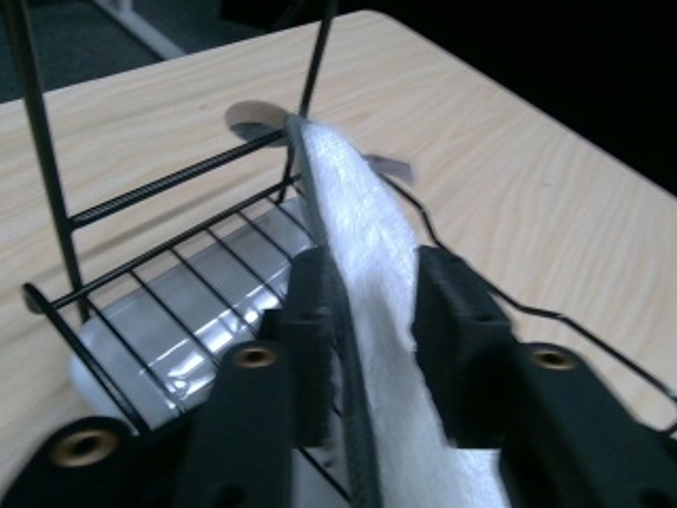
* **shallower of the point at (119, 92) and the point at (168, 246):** The point at (168, 246)
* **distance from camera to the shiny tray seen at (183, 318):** 17.2 cm
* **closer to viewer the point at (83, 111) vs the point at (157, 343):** The point at (157, 343)
